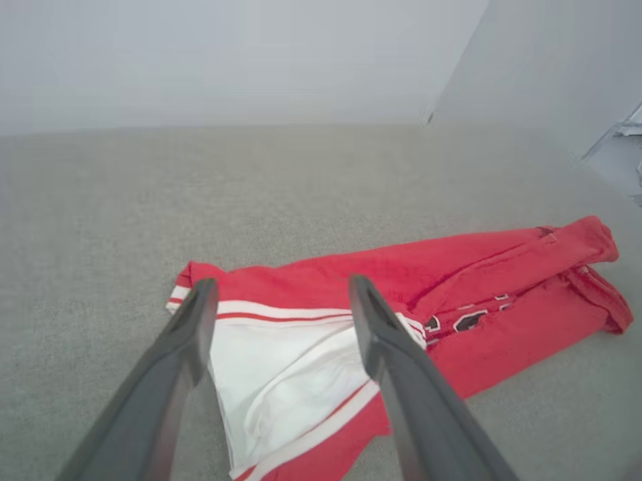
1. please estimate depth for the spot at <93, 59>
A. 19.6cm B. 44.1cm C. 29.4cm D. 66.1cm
B. 44.1cm
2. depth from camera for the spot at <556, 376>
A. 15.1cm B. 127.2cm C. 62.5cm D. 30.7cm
D. 30.7cm
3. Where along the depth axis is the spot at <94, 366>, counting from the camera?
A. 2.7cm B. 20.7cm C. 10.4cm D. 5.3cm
B. 20.7cm
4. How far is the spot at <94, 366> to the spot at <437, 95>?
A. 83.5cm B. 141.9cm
A. 83.5cm
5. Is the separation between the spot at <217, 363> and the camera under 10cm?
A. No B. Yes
A. No
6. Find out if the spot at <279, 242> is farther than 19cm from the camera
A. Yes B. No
A. Yes
